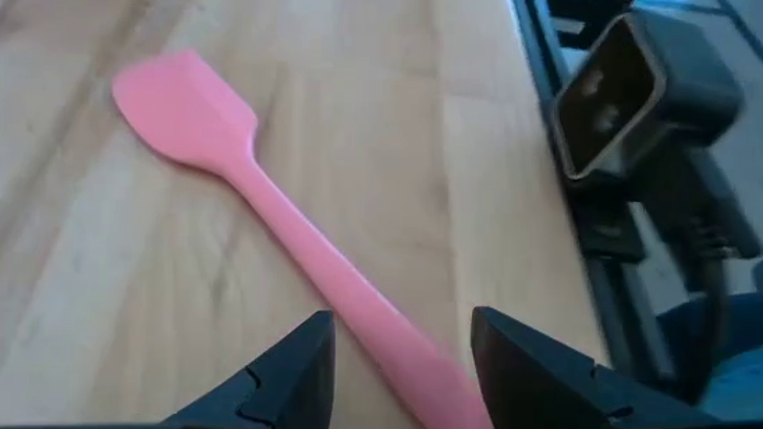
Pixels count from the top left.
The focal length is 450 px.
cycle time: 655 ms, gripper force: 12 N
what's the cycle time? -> 655 ms
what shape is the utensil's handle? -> long, straight and narrow
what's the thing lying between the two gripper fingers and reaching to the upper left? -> a pink spatula
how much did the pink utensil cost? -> can't tell from the photo
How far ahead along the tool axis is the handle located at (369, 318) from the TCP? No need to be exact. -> 0.02 m.
